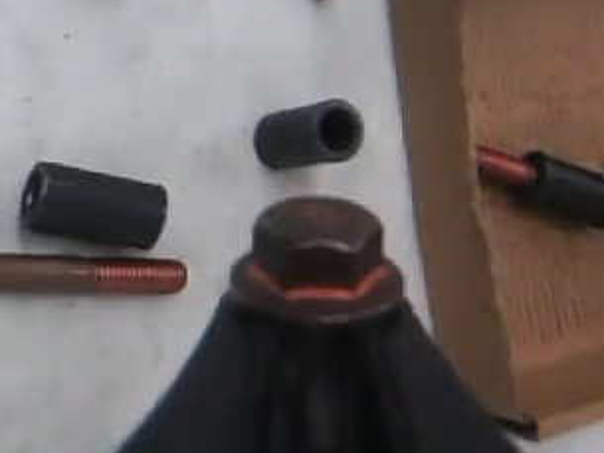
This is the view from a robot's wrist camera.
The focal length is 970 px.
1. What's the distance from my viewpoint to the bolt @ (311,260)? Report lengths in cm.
I'd estimate 10.5 cm.
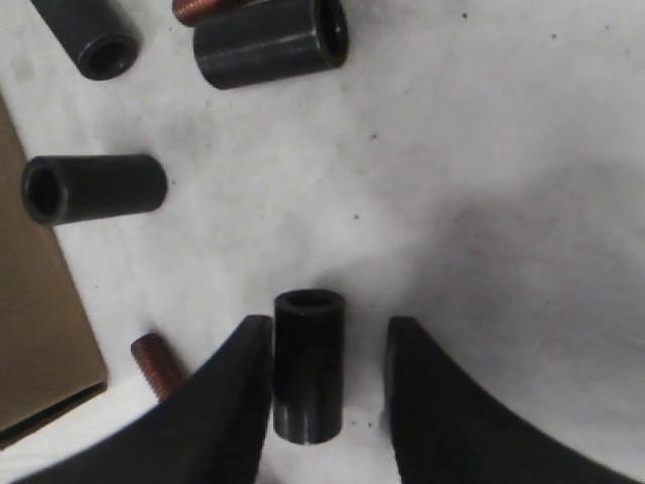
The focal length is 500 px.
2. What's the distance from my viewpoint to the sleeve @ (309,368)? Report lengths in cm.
I'd estimate 11.4 cm.
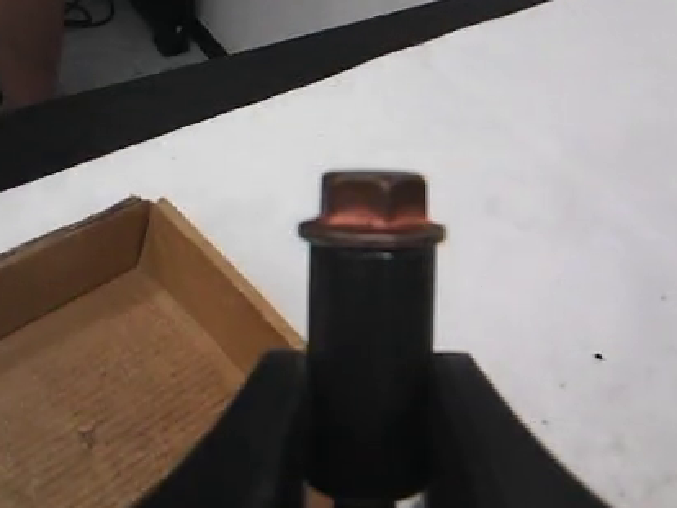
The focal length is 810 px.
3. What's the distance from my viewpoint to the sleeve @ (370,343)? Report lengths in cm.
I'd estimate 10.6 cm.
